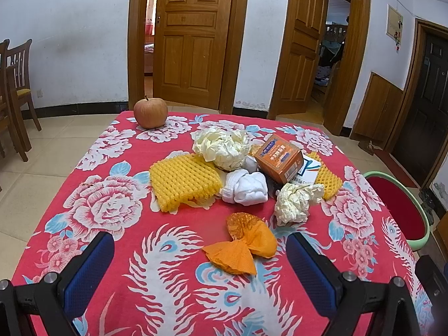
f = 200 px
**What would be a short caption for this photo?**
Assorted items on a floral tablecloth

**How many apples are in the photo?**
There is one apple.

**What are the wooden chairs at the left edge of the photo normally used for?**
They are normally used for sitting on.

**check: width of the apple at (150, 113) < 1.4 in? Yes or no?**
no

